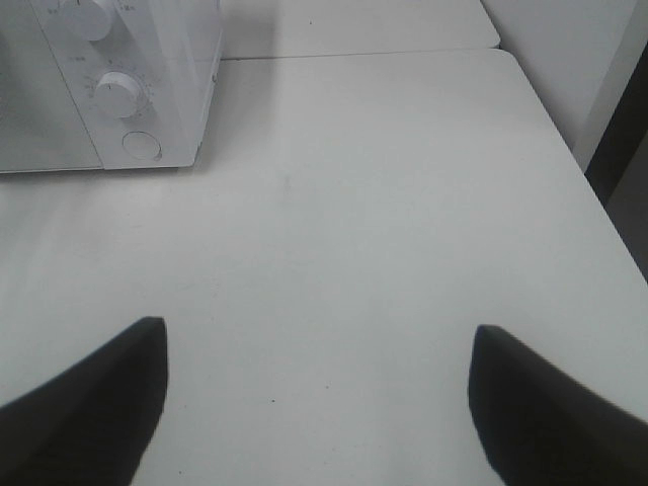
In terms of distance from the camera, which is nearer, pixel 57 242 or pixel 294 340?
pixel 294 340

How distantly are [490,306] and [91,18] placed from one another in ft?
1.28

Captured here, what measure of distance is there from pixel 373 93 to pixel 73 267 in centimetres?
39.4

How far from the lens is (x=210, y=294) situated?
436 millimetres

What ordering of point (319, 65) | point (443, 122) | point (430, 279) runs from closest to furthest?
point (430, 279)
point (443, 122)
point (319, 65)

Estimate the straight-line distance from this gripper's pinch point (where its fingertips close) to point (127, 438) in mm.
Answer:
45

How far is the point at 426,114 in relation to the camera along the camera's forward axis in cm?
60.2

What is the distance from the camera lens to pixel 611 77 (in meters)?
0.53

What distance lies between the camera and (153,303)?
432 mm

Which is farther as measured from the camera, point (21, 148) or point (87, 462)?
point (21, 148)

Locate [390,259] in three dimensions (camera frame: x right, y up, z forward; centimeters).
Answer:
(5.9, -3.2, 45.4)

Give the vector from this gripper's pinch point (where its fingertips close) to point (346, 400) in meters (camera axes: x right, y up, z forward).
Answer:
(0.016, -0.097, 0.248)

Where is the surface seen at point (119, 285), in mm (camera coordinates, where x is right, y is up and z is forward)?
(-179, -53, 447)

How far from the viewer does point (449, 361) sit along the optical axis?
0.39 m

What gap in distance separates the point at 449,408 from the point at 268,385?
13.1 cm

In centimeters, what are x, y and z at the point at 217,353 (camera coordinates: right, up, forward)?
(-8.4, -10.2, 39.7)

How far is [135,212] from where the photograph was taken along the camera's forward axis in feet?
1.67

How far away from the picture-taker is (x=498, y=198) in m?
0.50

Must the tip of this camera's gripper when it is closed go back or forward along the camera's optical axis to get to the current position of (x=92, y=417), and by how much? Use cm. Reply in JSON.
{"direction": "back", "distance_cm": 3.2}

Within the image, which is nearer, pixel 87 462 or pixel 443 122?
pixel 87 462

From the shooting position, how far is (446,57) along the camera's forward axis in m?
0.69

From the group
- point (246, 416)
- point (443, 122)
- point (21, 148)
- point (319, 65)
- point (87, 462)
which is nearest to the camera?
point (87, 462)

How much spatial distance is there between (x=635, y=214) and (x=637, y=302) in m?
0.72

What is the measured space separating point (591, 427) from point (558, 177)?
19.24 inches

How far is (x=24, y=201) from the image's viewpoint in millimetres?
522

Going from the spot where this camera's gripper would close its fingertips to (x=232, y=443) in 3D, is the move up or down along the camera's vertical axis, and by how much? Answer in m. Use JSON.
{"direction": "down", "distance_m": 0.120}

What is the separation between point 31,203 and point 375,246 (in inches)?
13.85
